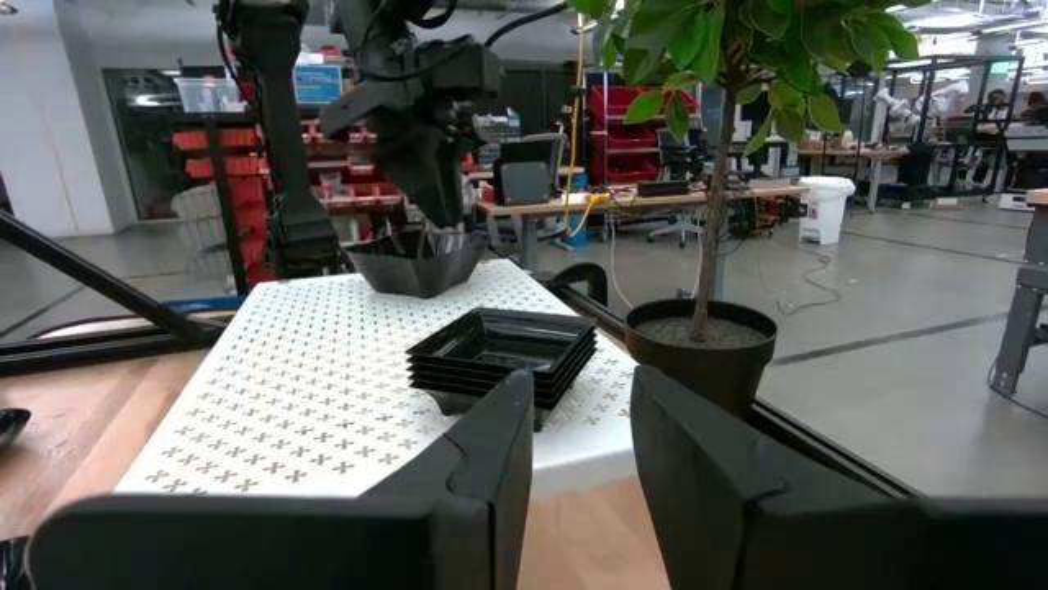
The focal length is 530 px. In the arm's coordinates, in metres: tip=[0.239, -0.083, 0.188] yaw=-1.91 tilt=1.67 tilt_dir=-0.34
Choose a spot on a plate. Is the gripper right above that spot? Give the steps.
Plate: at (416, 267)
Where the gripper would land: below the image
Offset right in the image ≈ -0.090 m
Offset up in the image ≈ 0.261 m
Image right, in the arm's axes = (cos(yaw), sin(yaw)) = (cos(-1.91), sin(-1.91)) = (-0.333, -0.943)
Image up, in the arm's axes = (-sin(yaw), cos(yaw)) = (0.943, -0.333)
Move = offset right × image right + offset up × image up = -0.090 × (-0.333, -0.943) + 0.261 × (0.943, -0.333) = (0.276, -0.002) m
Target = tip + move = (0.239, -0.083) + (0.276, -0.002) = (0.515, -0.085) m
Length of the move = √(0.276² + (-0.002)²) = 0.276 m
Lined up (within 0.02 m)? 0.276 ≥ 0.02, so no
